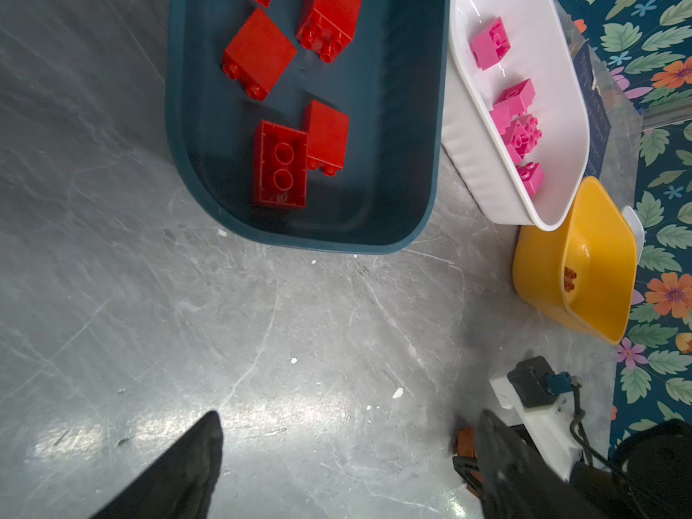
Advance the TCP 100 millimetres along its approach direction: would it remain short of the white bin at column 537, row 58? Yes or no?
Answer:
yes
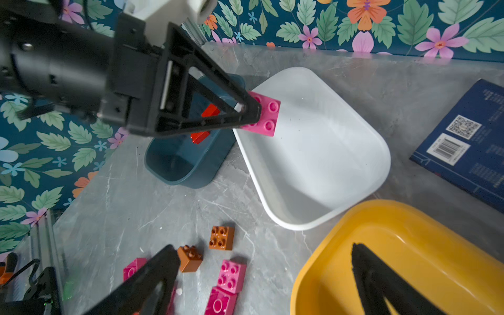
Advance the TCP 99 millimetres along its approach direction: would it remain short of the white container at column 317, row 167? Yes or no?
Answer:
yes
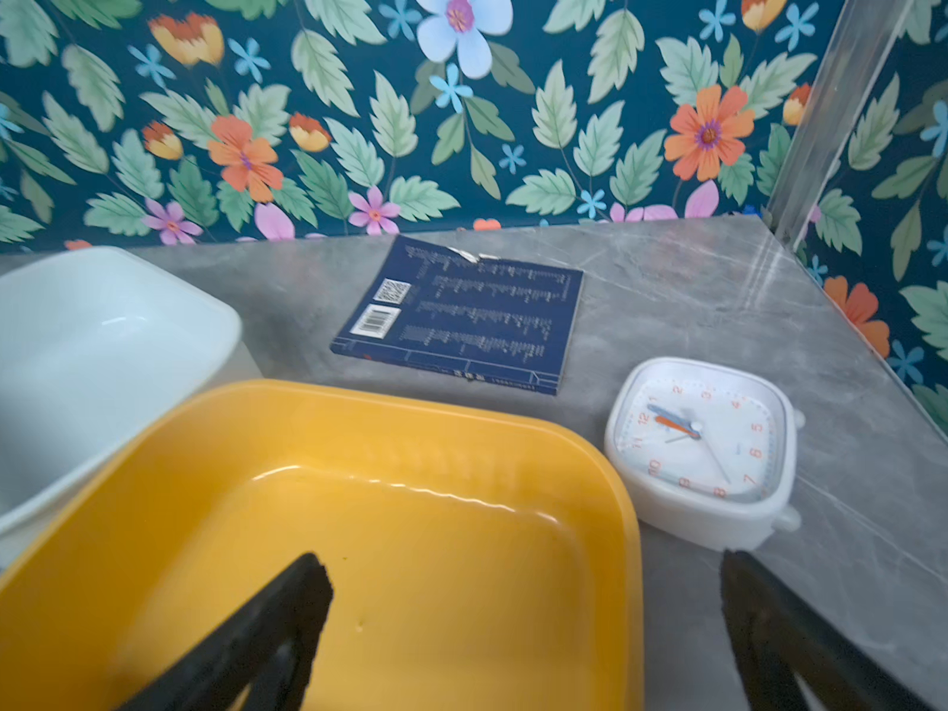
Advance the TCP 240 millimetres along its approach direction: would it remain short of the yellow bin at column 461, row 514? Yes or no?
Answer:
no
